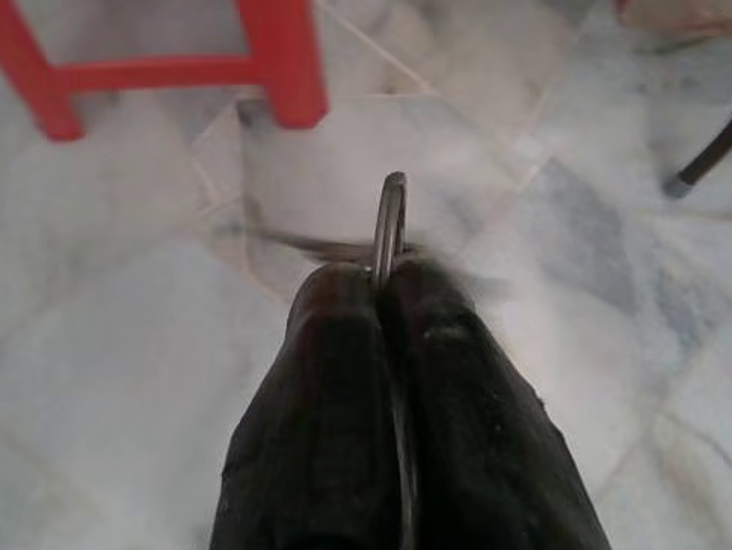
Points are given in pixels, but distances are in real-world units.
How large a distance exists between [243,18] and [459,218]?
0.332 m

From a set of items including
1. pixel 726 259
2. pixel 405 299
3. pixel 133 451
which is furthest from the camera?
pixel 726 259

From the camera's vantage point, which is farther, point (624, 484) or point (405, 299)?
point (624, 484)

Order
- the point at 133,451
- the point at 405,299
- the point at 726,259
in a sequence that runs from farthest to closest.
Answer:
the point at 726,259
the point at 133,451
the point at 405,299

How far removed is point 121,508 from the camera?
632 millimetres

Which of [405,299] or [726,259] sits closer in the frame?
[405,299]

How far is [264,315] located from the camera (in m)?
0.676

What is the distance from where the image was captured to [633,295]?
0.717 meters

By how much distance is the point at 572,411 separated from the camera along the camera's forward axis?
2.266ft

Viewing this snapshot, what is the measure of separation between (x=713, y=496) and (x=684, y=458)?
48 mm

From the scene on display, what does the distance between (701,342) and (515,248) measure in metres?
0.236

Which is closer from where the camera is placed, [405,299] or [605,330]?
[405,299]

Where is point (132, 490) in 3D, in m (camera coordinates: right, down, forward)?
(-0.247, 0.226, 0.635)

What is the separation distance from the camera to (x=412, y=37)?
0.751 m

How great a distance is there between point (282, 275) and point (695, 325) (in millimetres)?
476

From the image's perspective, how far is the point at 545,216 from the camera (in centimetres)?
72.3

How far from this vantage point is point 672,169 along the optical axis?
0.747 metres

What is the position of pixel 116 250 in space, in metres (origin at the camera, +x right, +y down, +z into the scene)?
(-0.283, -0.028, 0.675)

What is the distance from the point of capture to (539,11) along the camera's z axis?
780mm

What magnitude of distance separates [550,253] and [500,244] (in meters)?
0.059

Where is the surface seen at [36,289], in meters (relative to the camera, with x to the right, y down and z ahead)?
(-0.369, 0.016, 0.661)

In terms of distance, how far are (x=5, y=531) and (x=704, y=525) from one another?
29.17 inches

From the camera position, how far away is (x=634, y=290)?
718 mm
